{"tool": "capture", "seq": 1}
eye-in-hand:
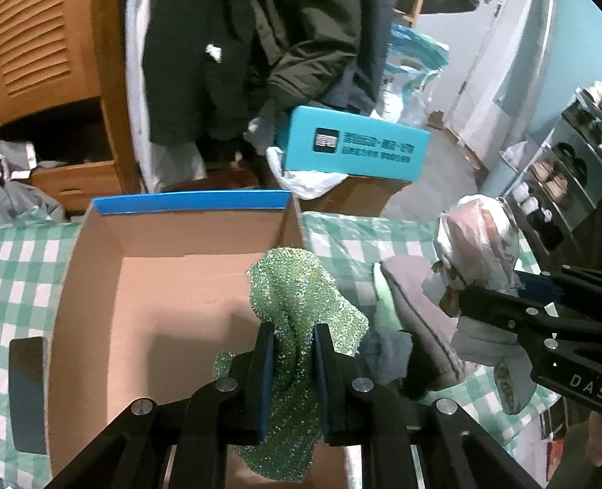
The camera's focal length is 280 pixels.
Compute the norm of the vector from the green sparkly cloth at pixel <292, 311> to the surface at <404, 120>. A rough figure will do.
631mm
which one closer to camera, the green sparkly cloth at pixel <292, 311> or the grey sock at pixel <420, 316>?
the green sparkly cloth
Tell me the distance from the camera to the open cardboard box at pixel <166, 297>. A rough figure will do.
305mm
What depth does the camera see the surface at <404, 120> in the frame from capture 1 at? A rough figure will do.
592mm
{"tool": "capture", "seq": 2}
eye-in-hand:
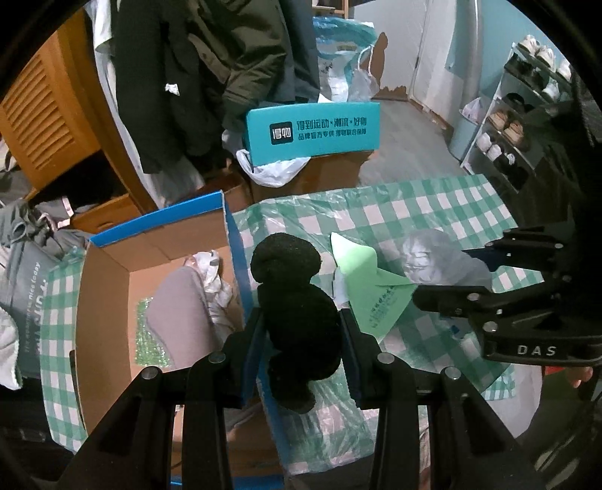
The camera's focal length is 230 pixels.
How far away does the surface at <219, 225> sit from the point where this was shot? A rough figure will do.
295mm
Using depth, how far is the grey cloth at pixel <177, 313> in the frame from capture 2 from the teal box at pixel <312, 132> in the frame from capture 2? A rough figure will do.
469mm
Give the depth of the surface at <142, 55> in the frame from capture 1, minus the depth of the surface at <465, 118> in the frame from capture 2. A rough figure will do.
-497mm
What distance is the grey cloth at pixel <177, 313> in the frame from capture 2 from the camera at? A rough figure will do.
231mm
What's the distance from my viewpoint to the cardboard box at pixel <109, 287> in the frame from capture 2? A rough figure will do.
260mm
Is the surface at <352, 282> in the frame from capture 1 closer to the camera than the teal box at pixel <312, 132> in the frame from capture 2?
yes
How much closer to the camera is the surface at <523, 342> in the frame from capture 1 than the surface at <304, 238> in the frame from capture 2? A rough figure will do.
251mm
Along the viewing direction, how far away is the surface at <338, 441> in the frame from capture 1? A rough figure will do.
60mm
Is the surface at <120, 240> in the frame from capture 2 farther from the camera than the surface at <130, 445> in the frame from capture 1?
yes
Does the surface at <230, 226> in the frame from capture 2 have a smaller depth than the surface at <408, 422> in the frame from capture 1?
no
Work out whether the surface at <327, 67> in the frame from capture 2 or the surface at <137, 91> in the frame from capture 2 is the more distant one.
the surface at <327, 67> in the frame from capture 2
